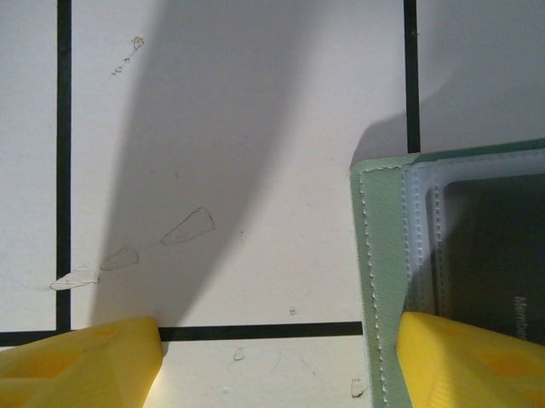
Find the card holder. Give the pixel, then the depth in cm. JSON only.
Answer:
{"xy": [381, 280], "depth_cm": 9.4}

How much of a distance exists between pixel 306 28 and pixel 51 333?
0.368 feet

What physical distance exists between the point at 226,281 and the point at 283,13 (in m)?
0.08

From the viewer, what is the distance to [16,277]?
91 mm

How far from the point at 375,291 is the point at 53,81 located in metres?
0.11

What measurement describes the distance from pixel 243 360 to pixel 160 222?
0.04m

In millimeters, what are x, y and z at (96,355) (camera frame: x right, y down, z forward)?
(-35, 30, 67)

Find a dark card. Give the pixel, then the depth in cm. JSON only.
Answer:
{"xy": [502, 255], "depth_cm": 8.7}

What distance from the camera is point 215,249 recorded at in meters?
0.09

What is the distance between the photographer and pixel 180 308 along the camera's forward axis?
0.09 meters

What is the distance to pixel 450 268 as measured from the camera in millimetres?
89

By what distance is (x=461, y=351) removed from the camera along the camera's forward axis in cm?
6.9

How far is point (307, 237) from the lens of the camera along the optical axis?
0.314 feet

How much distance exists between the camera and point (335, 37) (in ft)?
0.32

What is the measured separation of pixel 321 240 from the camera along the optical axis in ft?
0.32

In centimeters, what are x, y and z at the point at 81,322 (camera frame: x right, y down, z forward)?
(-5.2, 3.2, 9.2)
